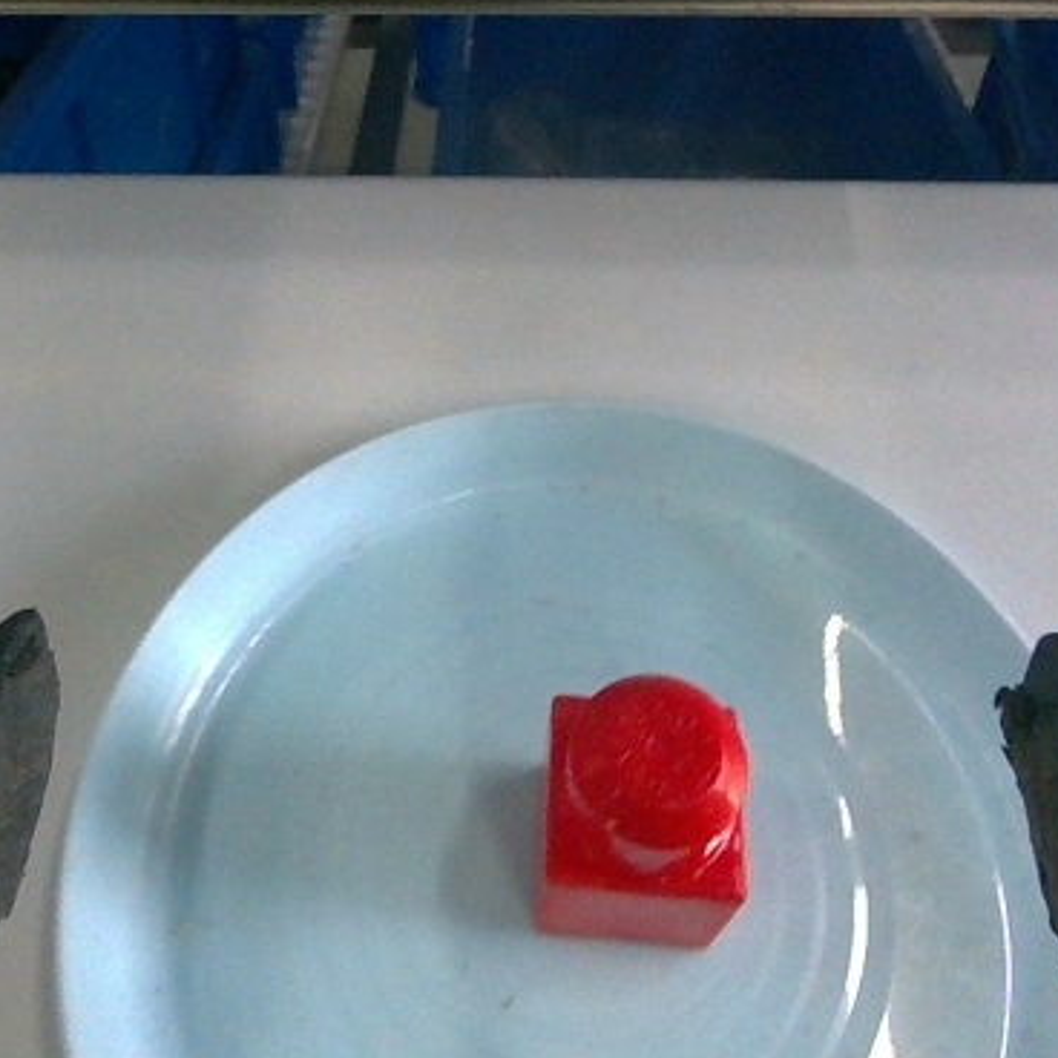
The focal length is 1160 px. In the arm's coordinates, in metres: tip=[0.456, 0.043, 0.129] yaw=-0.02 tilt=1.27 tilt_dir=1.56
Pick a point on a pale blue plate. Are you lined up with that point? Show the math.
Pale blue plate: at (303, 846)
Where the gripper would land, going straight down: (508, 1040)
Offset right in the image: about -0.038 m
Offset up in the image: about 0.032 m
Image right, in the arm's axes = (cos(yaw), sin(yaw)) = (cos(-0.02), sin(-0.02)) = (1.000, -0.020)
Image up, in the arm's axes = (-sin(yaw), cos(yaw)) = (0.020, 1.000)
Move = offset right * image right + offset up * image up = -0.038 * (1.000, -0.020) + 0.032 * (0.020, 1.000) = (-0.037, 0.033) m
Target = tip + move = (0.456, 0.043) + (-0.037, 0.033) = (0.419, 0.076) m
Length of the move = sqrt((-0.037)^2 + 0.033^2) = 0.050 m
Lined up (within 0.02 m)? 0.050 >= 0.02, so no
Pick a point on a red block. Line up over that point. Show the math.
Red block: at (648, 757)
Where the gripper would land, going straight down: (508, 1040)
Offset right in the image: about 0.021 m
Offset up in the image: about 0.026 m
Image right, in the arm's axes = (cos(yaw), sin(yaw)) = (cos(-0.02), sin(-0.02)) = (1.000, -0.020)
Image up, in the arm's axes = (-sin(yaw), cos(yaw)) = (0.020, 1.000)
Move = offset right * image right + offset up * image up = 0.021 * (1.000, -0.020) + 0.026 * (0.020, 1.000) = (0.022, 0.026) m
Target = tip + move = (0.456, 0.043) + (0.022, 0.026) = (0.478, 0.069) m
Length of the move = sqrt(0.022^2 + 0.026^2) = 0.034 m
Lined up before moving (within 0.02 m)? 0.034 >= 0.02, so no
